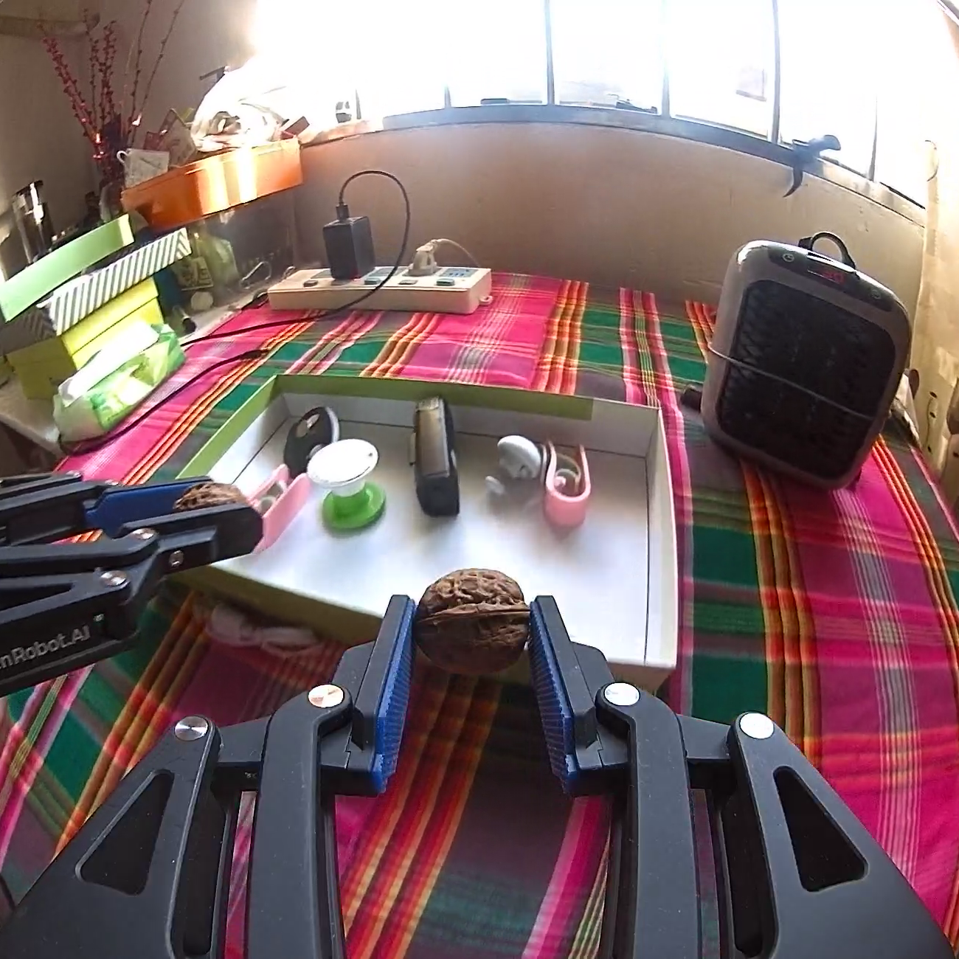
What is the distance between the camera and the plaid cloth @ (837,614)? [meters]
Approximately 0.165 meters
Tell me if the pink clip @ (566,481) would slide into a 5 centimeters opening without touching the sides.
Yes
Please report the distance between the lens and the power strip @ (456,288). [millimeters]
Approximately 396 millimeters
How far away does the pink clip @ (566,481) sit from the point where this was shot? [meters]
Approximately 0.220 meters
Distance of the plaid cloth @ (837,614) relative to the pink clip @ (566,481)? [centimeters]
Approximately 16.1 centimeters
